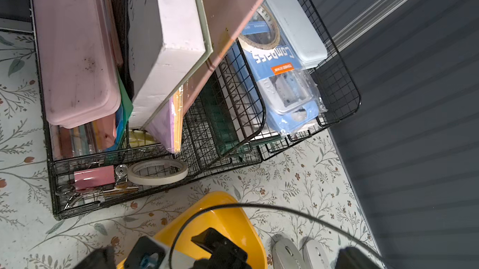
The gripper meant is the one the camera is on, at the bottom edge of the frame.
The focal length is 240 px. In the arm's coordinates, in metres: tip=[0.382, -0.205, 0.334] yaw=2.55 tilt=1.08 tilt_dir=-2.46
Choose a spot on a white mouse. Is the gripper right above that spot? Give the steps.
White mouse: pixel (289, 263)
Going straight down, the gripper lands at: (133, 267)
Offset right in the picture ≈ 0.307 m
Offset up in the picture ≈ 0.009 m
Picture right, in the arm's axes = (cos(yaw), sin(yaw)) = (cos(2.55), sin(2.55)) = (-0.830, 0.558)
Picture up, in the arm's axes = (-sin(yaw), cos(yaw)) = (-0.558, -0.830)
Move = offset right · picture right + offset up · picture up = 0.307 · (-0.830, 0.558) + 0.009 · (-0.558, -0.830) = (-0.260, 0.164) m
Target = tip + move = (0.382, -0.205) + (-0.260, 0.164) = (0.122, -0.041) m
Distance to move = √((-0.260)² + 0.164²) = 0.307 m
Lined up (within 0.02 m)? 0.307 ≥ 0.02, so no
